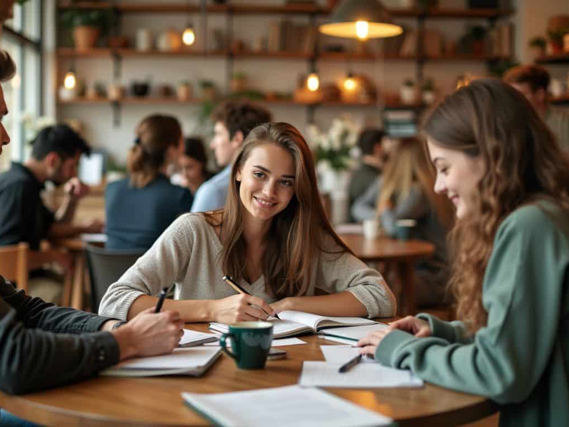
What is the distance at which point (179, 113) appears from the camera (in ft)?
23.1

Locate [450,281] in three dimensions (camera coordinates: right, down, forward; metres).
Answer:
(0.35, 0.14, 1.54)

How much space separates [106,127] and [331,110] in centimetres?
223

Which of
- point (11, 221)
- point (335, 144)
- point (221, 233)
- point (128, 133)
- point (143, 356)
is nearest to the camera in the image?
point (143, 356)

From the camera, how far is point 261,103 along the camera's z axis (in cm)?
698

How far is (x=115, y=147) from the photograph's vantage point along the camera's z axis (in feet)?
23.1

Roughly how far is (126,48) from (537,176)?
6.04m

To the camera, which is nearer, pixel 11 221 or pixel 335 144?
pixel 11 221

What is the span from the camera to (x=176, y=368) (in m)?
1.30

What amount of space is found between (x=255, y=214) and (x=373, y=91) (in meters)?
5.26

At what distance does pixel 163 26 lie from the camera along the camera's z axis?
7.01m

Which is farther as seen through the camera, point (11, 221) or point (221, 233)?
point (11, 221)

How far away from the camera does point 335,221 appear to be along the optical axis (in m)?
6.04

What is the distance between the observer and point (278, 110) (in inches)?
283

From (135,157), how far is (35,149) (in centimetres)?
98

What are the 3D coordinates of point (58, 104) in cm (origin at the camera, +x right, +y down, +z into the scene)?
(-218, -105, 684)

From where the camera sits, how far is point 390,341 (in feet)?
4.59

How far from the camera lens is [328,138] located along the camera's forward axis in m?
5.92

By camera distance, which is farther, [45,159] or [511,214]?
[45,159]

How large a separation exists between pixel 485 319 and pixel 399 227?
3.00 m

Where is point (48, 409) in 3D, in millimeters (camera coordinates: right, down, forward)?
(-367, 304, 1101)

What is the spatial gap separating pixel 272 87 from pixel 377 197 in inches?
99.4

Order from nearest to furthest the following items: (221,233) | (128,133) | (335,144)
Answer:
(221,233) → (335,144) → (128,133)
